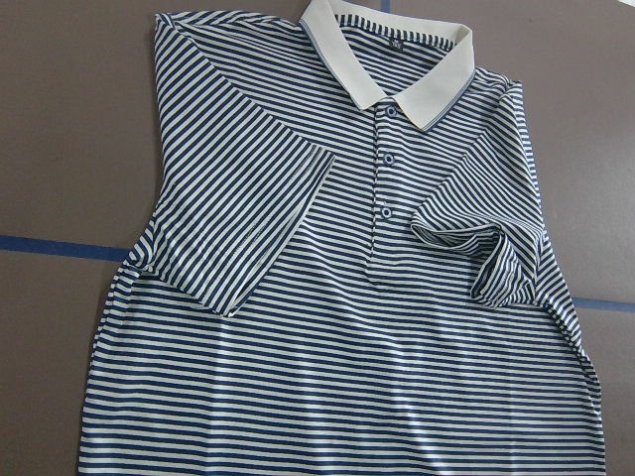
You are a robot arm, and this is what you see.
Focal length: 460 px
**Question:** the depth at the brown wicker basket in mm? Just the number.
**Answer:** no brown wicker basket in this image

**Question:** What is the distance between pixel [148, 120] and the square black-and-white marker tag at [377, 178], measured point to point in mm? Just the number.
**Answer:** square black-and-white marker tag not visible

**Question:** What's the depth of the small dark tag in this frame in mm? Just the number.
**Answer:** 458

